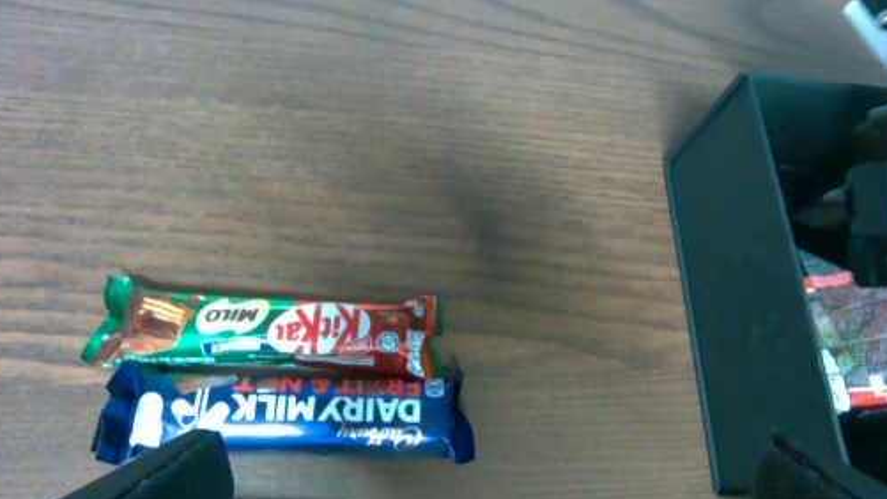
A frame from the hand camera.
Fingertips: closer than 0.09 meters to the KitKat bar at (170, 330)? Yes or no? no
Fingertips: closer than 0.2 meters to the barcode packet at (882, 358)? Yes or no? no
Fingertips: closer than 0.18 meters to the blue wrapper at (395, 418)? Yes or no? yes
